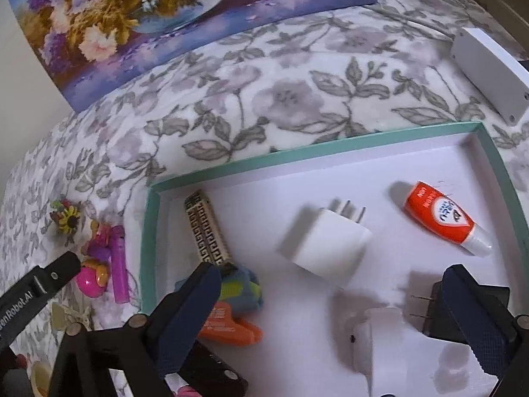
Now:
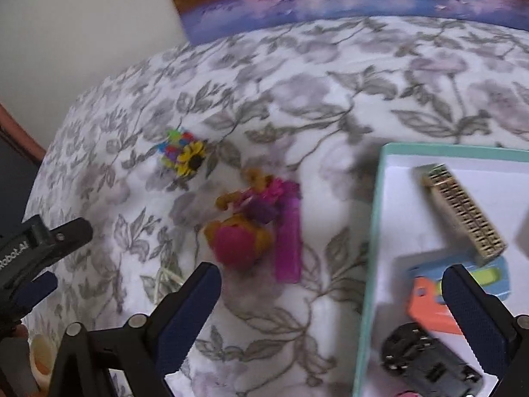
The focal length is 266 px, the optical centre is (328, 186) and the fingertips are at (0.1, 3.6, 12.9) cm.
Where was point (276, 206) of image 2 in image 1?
[108, 247]
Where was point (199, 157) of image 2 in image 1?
[74, 217]
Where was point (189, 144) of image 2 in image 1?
[64, 210]
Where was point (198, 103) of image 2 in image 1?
[76, 169]
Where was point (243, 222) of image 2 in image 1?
[90, 263]
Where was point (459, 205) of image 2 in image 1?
[197, 227]
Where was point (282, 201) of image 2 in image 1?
[111, 242]
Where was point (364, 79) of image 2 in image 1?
[163, 122]
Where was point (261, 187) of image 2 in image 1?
[95, 235]
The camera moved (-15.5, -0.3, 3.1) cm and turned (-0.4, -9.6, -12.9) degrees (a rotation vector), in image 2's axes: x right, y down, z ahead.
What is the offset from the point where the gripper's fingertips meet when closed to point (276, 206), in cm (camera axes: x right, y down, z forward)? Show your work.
In image 1: (108, 247)
Lens distortion: too large to triangulate
Depth ≈ 19.8 cm
Right of the camera = (x − centre x) × depth ÷ focal length = (276 − 328) × 19.8 ÷ 266 = -3.9 cm
Down from the camera = (y − centre y) × depth ÷ focal length = (206 − 186) × 19.8 ÷ 266 = 1.5 cm
From the fingertips = (right, down, depth) − fingertips = (-3.9, 1.5, 19.8) − (0.1, 3.6, 12.9) = (-4.0, -2.1, 6.9) cm
Between the fingers? no
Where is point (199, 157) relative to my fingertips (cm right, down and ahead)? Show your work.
In image 1: (74, 217)
Lens distortion: too large to triangulate
Depth ≈ 23.4 cm
Right of the camera ≈ -12.5 cm
Down from the camera ≈ -2.7 cm
From the fingertips = (right, down, depth) − fingertips = (-12.5, -2.7, 23.4) − (0.1, 3.6, 12.9) = (-12.6, -6.3, 10.5) cm
Between the fingers? no
